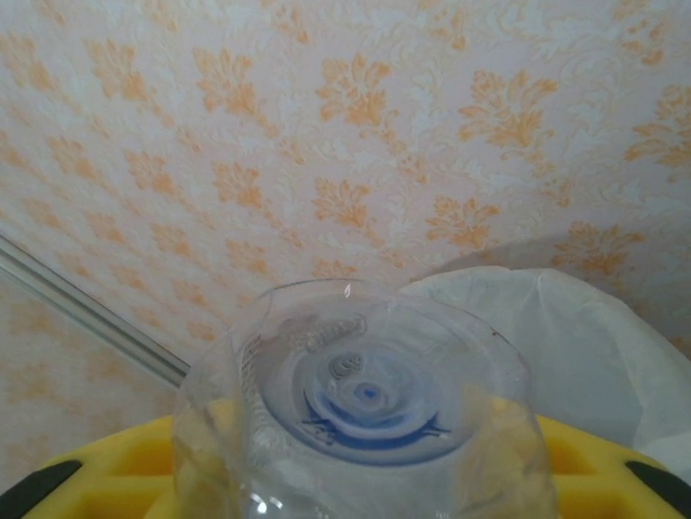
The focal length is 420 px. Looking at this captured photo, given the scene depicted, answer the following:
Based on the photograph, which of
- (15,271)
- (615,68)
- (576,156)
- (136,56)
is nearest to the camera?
(615,68)

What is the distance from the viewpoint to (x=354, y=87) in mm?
267

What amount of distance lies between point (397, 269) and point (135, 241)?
0.31 meters

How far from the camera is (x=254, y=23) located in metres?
0.26

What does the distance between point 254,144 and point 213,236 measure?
13.8cm

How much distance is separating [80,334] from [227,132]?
0.49 meters

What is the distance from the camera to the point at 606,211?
0.888 ft

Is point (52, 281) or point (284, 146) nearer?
point (284, 146)

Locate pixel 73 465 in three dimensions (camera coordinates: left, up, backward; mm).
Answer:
(41, -31, -62)

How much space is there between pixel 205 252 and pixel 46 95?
0.641 feet

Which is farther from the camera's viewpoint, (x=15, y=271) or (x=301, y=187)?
(x=15, y=271)

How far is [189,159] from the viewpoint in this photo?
14.21 inches

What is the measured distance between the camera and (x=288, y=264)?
1.378 feet

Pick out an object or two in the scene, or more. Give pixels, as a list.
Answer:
- clear plastic bottle [363, 400]

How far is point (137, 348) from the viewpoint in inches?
26.21

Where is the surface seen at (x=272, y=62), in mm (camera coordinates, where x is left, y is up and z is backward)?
(50, 126, -273)

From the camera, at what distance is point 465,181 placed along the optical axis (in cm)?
28.9

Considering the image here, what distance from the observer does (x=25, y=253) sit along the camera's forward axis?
0.60m
